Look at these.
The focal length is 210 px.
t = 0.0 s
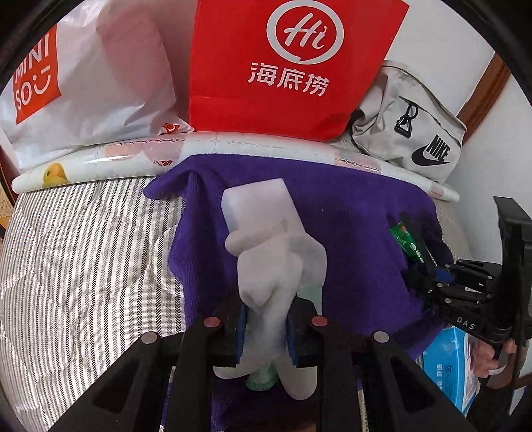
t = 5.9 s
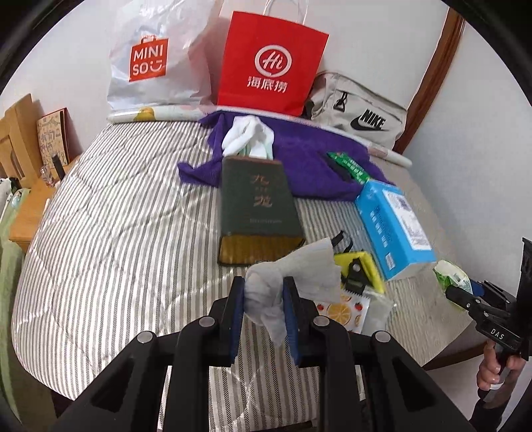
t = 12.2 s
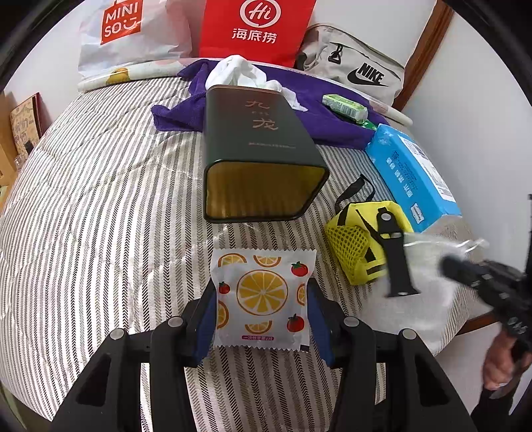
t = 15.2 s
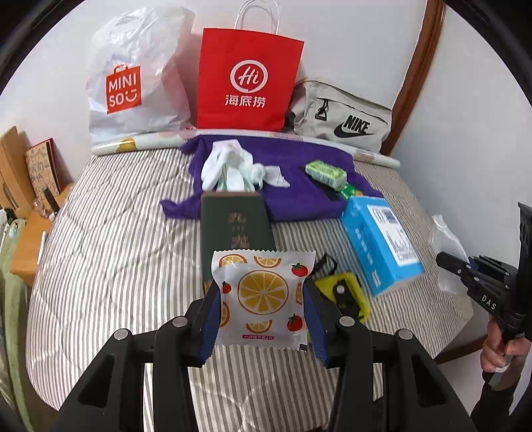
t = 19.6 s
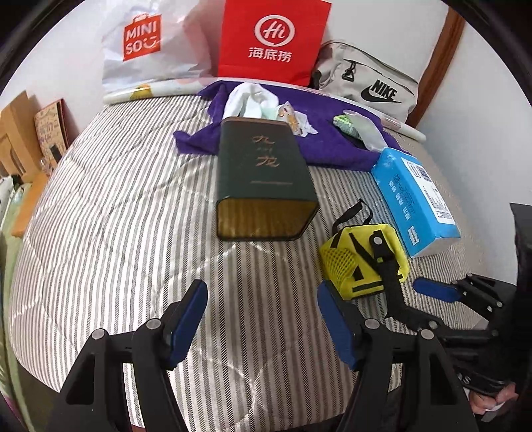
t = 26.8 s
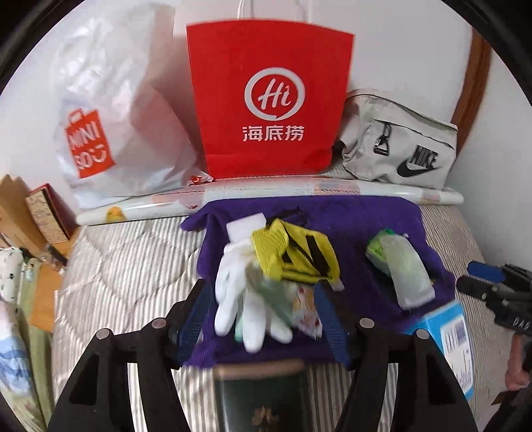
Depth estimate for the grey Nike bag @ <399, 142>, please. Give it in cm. approx. 29.2 cm
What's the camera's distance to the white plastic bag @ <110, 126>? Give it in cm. approx. 17.8 cm
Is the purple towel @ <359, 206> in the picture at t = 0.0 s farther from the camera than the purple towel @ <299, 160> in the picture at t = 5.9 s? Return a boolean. false
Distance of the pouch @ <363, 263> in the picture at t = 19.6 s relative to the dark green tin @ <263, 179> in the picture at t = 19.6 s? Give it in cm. approx. 13.0 cm
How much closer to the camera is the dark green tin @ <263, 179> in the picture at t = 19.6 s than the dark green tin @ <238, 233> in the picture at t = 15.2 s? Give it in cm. 6.4 cm
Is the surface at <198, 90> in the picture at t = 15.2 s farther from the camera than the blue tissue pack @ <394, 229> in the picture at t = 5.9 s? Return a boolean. true
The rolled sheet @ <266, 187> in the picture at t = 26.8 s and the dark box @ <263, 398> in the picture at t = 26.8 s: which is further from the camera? the rolled sheet
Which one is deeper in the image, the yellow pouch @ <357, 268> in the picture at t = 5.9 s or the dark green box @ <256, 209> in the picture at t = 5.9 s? the yellow pouch
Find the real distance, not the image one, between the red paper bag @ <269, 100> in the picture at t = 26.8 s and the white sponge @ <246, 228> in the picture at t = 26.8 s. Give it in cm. approx. 18.4 cm
